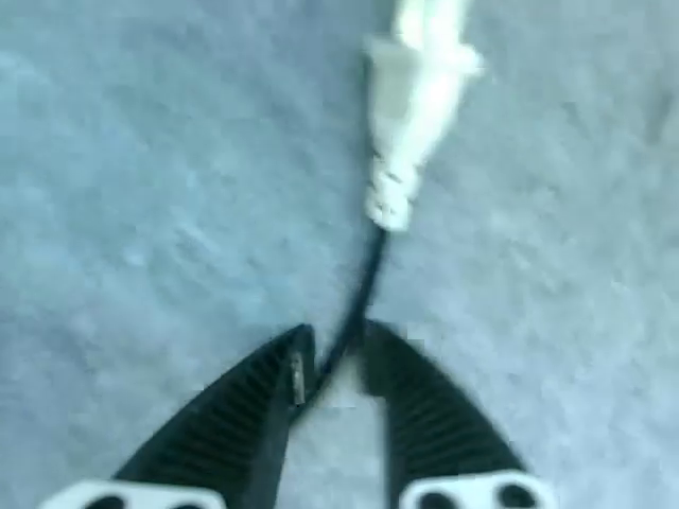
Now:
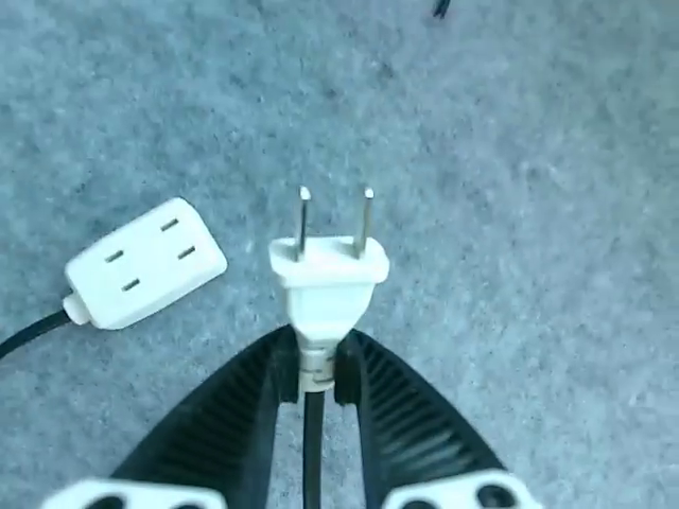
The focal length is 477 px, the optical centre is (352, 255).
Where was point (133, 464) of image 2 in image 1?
on the gripper
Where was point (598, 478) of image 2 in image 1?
out of view
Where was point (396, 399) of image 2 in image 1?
on the gripper
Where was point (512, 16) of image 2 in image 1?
out of view
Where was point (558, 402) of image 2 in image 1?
out of view
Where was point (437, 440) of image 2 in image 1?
on the gripper
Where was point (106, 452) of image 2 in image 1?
out of view
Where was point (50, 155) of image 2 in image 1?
out of view
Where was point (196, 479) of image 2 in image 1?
on the gripper
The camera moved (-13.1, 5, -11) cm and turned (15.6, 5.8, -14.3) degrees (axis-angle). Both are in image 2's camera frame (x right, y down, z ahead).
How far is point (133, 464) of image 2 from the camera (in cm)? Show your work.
Same point in image 1: it moves with the camera, so can't triangulate
Depth ≈ 8.0 cm
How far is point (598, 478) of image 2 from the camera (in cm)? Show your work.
Same point in image 1: out of view, so can't triangulate
Depth ≈ 21.3 cm
